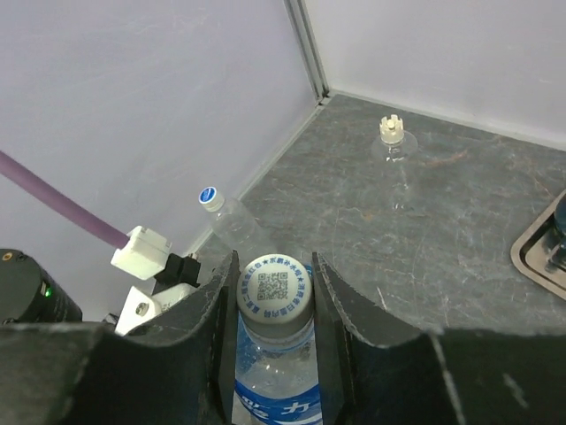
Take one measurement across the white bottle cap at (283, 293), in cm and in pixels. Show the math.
Actual size: about 2.8 cm
Endpoints: (240, 309), (312, 284)
Size in the image = sqrt((312 - 240)^2 + (309 - 284)^2) = 76 px
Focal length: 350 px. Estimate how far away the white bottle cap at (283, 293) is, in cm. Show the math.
Depth = focal length * actual size / size in the image = 350 * 2.8 / 76 = 12.9 cm
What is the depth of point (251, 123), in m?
0.792
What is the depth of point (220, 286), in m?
0.109
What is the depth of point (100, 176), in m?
0.590
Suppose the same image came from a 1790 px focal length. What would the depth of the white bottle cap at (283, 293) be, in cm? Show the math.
Depth = focal length * actual size / size in the image = 1790 * 2.8 / 76 = 65.9 cm
